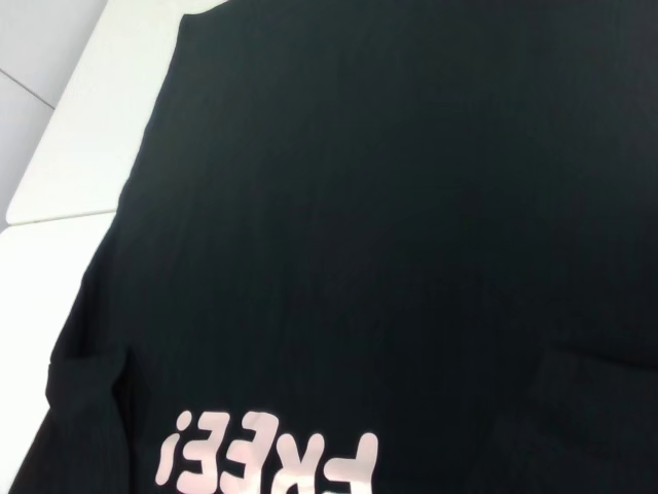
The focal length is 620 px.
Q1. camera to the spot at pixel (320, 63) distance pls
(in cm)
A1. ~53.7 centimeters

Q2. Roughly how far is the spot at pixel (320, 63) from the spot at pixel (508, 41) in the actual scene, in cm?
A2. ~17.2 centimeters

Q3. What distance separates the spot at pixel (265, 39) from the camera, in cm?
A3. ~60.6 centimeters

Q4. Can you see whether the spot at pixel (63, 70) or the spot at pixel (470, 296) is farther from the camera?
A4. The spot at pixel (63, 70)

